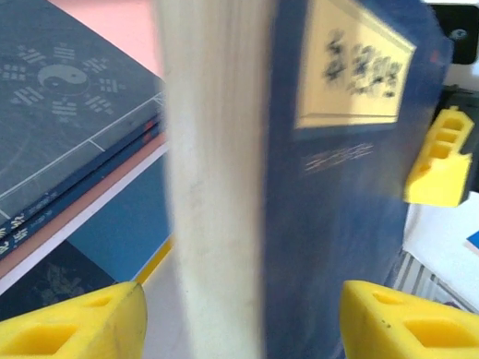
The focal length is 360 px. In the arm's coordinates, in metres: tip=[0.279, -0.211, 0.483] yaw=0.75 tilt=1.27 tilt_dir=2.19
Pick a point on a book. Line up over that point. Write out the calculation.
Book: at (338, 174)
Where the gripper would land: (242, 299)
Offset right in the picture ~ 0.018 m
Offset up in the picture ~ 0.027 m
Picture right, in the arm's axes = (cos(yaw), sin(yaw)) = (cos(0.75), sin(0.75)) = (0.732, 0.682)
Picture up, in the arm's axes = (-sin(yaw), cos(yaw)) = (-0.682, 0.732)
Move = offset right * picture right + offset up * picture up = 0.018 * (0.732, 0.682) + 0.027 * (-0.682, 0.732) = (-0.005, 0.032) m
Target = tip + move = (0.279, -0.211) + (-0.005, 0.032) = (0.274, -0.179) m
Distance to move = sqrt((-0.005)**2 + 0.032**2) = 0.032 m
Lined up to begin with (within 0.02 m)? 0.032 >= 0.02, so no
